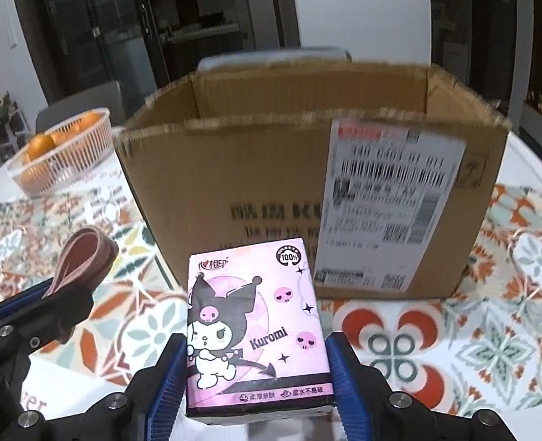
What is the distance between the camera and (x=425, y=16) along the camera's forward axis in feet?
3.318

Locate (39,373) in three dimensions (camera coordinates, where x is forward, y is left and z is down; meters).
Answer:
(0.203, 0.211, 0.133)

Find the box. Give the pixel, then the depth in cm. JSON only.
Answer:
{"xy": [303, 191], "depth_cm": 17.4}

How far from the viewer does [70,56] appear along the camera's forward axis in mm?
1438

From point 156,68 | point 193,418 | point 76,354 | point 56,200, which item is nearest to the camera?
point 193,418

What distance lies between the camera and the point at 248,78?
0.885ft

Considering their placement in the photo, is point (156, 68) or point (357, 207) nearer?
point (357, 207)

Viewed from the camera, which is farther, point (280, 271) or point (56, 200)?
point (56, 200)

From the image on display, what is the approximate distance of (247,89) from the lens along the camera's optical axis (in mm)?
277

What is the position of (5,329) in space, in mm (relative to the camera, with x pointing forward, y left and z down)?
(77, 95, 36)

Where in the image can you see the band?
(84,260)

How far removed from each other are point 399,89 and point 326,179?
158 millimetres

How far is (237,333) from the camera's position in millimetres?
104

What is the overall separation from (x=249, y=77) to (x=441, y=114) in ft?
0.558

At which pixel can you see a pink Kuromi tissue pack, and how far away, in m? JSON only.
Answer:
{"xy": [255, 334], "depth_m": 0.103}

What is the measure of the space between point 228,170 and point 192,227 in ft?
0.173

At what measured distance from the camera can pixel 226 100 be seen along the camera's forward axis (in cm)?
28.6

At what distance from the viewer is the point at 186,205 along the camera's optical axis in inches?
7.52

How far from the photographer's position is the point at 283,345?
3.93 inches
